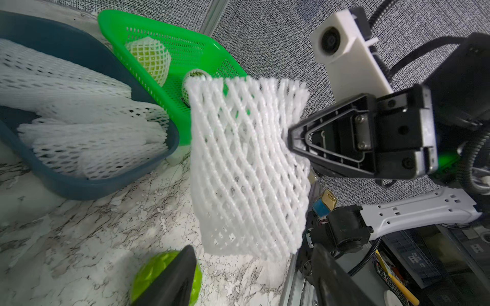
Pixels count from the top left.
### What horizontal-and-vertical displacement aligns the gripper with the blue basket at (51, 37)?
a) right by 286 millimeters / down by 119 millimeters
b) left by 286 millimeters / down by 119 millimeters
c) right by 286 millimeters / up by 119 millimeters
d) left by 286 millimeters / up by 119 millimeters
d

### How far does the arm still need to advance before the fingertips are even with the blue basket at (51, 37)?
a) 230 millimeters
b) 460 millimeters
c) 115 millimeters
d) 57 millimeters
a

